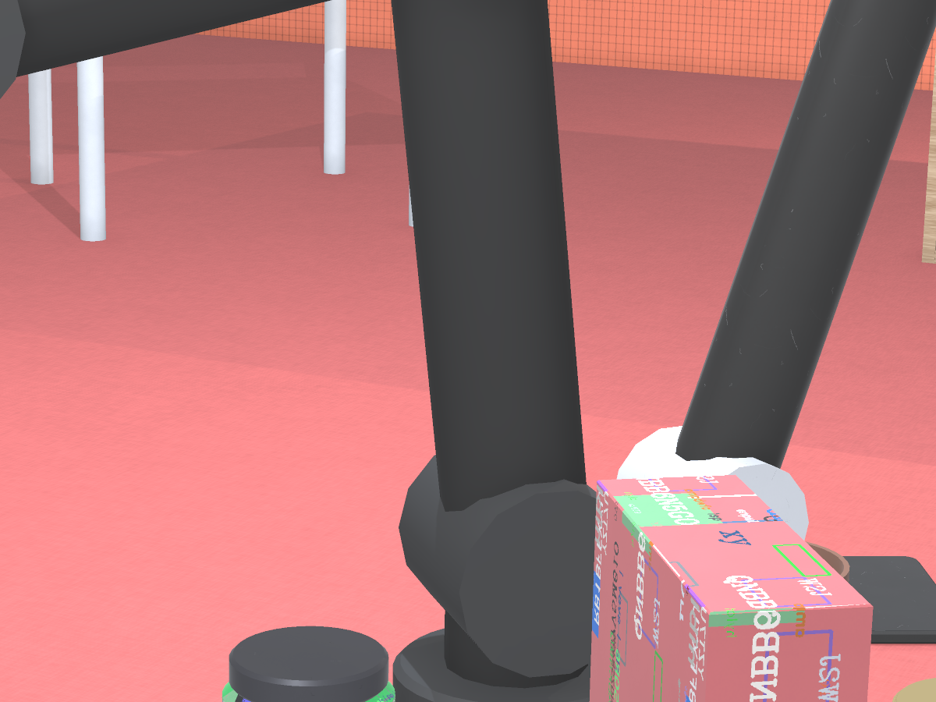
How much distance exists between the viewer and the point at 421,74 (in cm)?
117.6

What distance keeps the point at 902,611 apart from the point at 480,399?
38.4 cm

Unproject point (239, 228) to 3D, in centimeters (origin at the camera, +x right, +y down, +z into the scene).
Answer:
(-26.0, -14.0, 269.1)

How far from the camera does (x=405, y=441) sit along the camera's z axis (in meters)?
1.840

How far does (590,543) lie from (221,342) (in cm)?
97.2

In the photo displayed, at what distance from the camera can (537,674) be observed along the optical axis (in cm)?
123.4

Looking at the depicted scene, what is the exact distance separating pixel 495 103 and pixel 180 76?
292.0cm

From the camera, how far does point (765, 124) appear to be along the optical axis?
11.786 ft

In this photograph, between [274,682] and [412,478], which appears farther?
[412,478]

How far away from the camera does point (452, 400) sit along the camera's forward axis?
4.012 ft

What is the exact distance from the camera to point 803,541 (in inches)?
35.27

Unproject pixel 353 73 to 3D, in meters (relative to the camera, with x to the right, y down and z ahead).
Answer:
(-0.199, -0.483, 4.104)

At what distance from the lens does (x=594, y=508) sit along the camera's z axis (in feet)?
4.010

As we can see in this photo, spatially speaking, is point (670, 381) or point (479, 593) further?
point (670, 381)

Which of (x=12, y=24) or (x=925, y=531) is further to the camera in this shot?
(x=925, y=531)

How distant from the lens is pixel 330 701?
107.0 cm

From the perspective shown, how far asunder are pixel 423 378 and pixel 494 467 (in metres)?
0.813
